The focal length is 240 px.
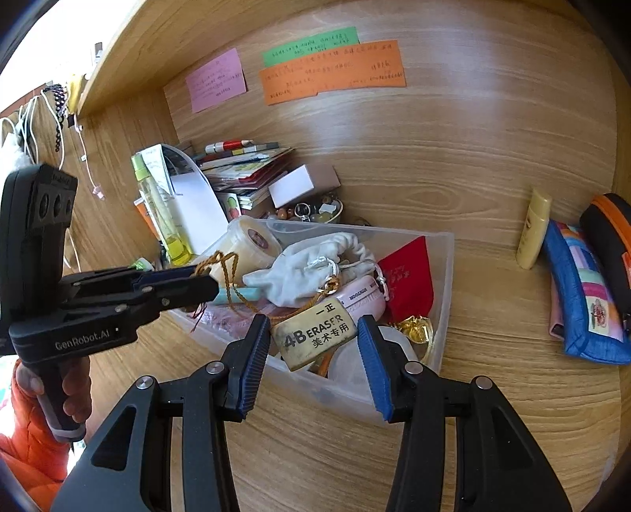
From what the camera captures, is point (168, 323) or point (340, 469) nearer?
point (340, 469)

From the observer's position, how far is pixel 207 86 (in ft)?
1.07

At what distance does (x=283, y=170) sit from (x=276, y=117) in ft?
0.29

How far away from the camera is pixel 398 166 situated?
0.29 metres

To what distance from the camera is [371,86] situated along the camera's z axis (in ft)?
0.78

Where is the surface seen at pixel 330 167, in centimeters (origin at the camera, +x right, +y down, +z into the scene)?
(2.7, -13.6, 33.3)

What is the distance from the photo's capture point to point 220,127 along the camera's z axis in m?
0.38

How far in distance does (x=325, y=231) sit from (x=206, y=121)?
34.5cm

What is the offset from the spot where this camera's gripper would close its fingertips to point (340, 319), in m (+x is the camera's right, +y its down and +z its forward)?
(0.013, -0.008, -0.010)

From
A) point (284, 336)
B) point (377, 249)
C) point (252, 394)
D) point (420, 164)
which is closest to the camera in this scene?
point (252, 394)

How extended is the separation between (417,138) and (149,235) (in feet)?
1.67

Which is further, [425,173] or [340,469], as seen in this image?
[425,173]

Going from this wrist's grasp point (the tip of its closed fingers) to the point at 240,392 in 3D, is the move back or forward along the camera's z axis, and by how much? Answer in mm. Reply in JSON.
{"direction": "back", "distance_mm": 59}

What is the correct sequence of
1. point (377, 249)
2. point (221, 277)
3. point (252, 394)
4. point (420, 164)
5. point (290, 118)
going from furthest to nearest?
point (290, 118), point (420, 164), point (377, 249), point (221, 277), point (252, 394)

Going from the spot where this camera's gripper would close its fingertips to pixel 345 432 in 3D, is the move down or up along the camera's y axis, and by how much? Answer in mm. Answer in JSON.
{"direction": "down", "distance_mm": 95}

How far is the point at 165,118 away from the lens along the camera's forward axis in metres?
0.39

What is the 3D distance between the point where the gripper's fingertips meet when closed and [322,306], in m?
0.02

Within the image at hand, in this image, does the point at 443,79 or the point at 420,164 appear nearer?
the point at 443,79

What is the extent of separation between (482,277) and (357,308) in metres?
0.18

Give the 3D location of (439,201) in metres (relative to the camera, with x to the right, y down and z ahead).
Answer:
(0.173, -0.082, 0.291)

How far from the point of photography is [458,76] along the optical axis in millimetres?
179

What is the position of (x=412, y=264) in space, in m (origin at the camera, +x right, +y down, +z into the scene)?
(0.084, 0.002, 0.192)

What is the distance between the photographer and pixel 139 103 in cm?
32.7

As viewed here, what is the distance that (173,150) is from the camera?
0.784 feet

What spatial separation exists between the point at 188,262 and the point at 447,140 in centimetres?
45.4

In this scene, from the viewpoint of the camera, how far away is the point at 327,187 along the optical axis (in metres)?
0.32

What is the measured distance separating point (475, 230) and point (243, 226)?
0.990 ft
